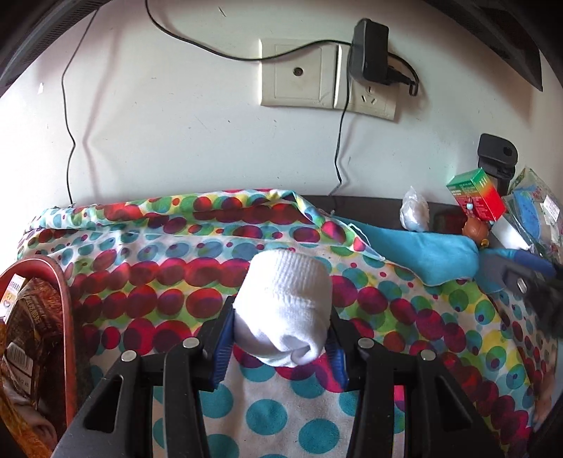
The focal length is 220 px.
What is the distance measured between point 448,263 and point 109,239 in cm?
39.0

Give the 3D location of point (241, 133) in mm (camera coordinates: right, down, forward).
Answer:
(-44, -132, 233)

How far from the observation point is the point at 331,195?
0.290 metres

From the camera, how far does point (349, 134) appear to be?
0.239 metres

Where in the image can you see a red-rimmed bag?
(63, 299)

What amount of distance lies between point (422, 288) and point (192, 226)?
0.251m

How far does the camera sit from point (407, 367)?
0.063 m

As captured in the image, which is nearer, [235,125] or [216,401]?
[216,401]

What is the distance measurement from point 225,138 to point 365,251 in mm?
204

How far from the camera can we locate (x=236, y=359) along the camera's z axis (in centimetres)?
12.8

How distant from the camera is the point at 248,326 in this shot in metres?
0.082

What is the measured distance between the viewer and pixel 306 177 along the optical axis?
280 mm

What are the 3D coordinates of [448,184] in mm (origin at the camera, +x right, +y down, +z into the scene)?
(294, -102, 275)

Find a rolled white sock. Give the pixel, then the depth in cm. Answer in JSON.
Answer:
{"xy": [285, 303], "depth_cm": 7.6}

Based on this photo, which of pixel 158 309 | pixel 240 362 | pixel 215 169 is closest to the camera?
pixel 240 362

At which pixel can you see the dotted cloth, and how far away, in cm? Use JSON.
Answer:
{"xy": [183, 282], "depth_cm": 17.5}

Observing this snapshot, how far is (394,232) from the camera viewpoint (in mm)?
223

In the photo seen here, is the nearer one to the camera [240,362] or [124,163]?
[240,362]

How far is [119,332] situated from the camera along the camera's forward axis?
0.131 metres

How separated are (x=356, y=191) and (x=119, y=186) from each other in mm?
359
